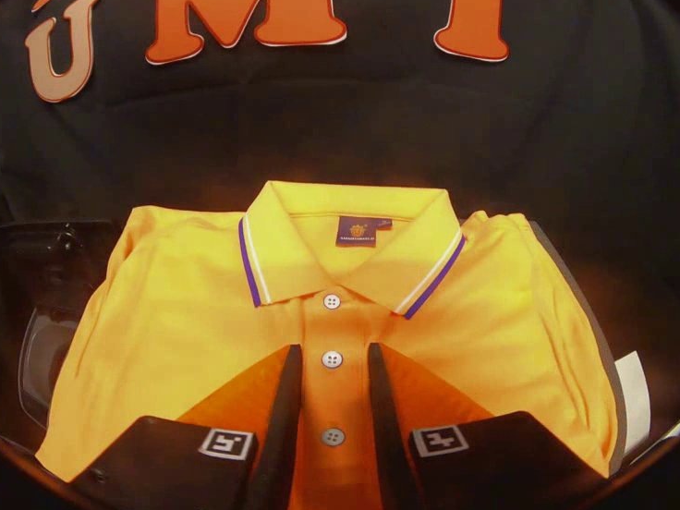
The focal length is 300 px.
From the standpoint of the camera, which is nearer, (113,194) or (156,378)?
(156,378)

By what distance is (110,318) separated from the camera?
5.90 inches

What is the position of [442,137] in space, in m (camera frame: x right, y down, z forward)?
(0.213, -0.275, 0.544)

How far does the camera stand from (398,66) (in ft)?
1.400

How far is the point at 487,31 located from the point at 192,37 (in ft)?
1.817

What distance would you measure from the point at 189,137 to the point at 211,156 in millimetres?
68

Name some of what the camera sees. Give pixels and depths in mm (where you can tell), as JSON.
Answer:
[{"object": "folded yellow polo shirt", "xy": [179, 335], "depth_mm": 155}, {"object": "button placket", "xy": [332, 358]}]

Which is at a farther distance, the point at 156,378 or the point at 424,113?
the point at 424,113

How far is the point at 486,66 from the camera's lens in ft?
1.346

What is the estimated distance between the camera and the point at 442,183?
2.082 feet

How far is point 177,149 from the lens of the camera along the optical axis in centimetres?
52.3

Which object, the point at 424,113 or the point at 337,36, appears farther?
the point at 424,113

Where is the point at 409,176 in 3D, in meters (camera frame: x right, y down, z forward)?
(0.154, -0.196, 0.618)

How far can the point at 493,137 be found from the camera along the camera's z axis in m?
0.539

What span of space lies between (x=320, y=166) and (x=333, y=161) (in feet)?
0.105

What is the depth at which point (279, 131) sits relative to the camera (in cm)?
52.1

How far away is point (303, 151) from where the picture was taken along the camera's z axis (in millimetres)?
558

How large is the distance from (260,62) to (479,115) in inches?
17.72
